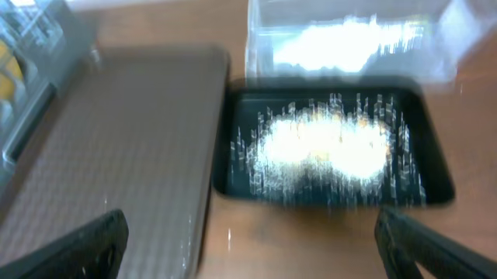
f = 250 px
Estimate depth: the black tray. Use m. 0.328 m
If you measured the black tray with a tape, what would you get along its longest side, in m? 0.280 m
